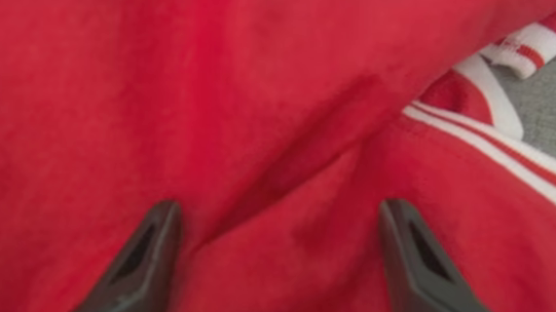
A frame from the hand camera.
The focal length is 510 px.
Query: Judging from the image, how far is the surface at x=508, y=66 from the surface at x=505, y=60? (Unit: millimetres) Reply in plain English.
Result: Close to 4mm.
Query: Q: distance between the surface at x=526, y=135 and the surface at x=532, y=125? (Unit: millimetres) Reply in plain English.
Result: Around 3mm.
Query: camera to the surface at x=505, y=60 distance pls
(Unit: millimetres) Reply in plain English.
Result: Close to 130mm.
